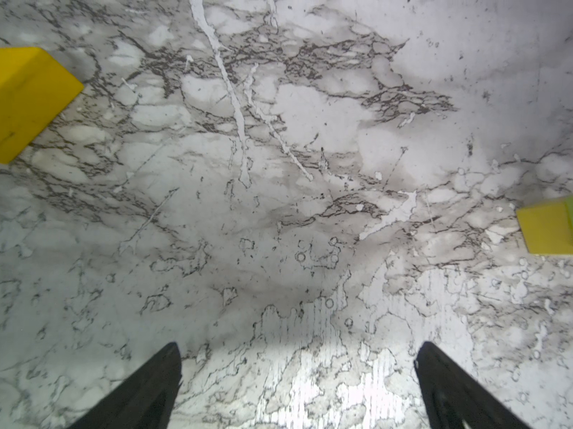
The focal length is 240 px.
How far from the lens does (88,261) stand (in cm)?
13.7

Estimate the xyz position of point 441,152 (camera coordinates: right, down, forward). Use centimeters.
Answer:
(10.6, -3.9, 16.0)

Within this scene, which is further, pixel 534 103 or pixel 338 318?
pixel 534 103

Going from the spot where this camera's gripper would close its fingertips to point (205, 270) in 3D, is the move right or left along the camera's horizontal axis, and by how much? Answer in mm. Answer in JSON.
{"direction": "left", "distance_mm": 50}

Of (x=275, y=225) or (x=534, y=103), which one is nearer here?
(x=275, y=225)

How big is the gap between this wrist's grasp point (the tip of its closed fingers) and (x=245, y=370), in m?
0.057

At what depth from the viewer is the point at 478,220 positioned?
0.511 ft

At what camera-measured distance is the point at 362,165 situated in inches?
6.10

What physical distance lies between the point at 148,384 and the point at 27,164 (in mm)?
143

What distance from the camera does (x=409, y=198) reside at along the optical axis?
154mm

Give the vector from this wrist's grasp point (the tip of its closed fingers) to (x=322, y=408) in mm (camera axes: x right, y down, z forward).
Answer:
(17, 51, 41)

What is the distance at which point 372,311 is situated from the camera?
0.143 m

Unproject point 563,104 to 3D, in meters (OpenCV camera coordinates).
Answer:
(0.209, -0.078, 0.173)

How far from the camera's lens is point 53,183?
0.463 ft

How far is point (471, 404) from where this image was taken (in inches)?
2.45

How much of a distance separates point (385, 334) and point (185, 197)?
0.467 ft

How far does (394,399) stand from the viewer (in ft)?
0.450

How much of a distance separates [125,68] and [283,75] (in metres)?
0.096

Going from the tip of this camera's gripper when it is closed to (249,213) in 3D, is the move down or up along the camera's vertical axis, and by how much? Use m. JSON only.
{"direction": "up", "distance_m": 0.053}

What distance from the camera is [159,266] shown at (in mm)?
139

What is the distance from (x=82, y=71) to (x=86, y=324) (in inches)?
5.38

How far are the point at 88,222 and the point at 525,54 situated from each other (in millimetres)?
316

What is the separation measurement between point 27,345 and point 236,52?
7.62 inches

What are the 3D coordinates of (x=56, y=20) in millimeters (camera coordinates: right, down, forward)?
(-137, -108, 154)
